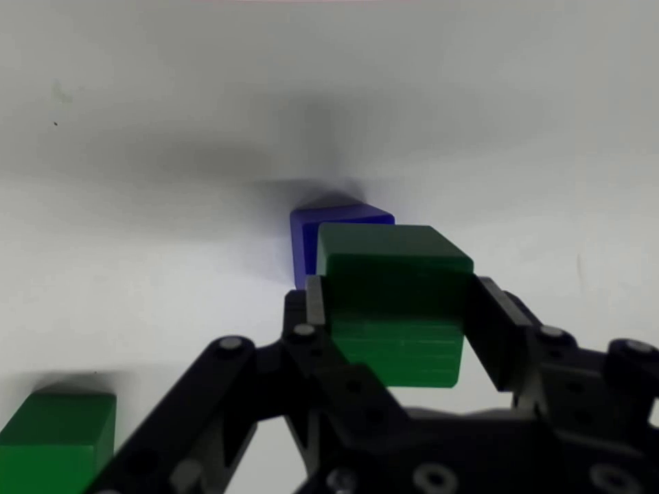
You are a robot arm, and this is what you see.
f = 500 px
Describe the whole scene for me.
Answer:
A black gripper is holding a green block over a white surface, partly hiding a dark blue block behind it. Another green block sits at the lower left, cut off by the edge of the frame.
the depth at the blue block at pixel (339, 213)?
Answer:
277 mm.
Camera-to-point at (645, 338) range?
Answer:
364 mm.
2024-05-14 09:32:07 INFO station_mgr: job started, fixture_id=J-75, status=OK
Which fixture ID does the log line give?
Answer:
The fixture ID in the log is J-75.
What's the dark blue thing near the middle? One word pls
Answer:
Block
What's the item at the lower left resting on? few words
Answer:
A white surface
Which one is closer up, the green block at pixel (397, 353) or the point at (206, 55)?
Answer:
The green block at pixel (397, 353).
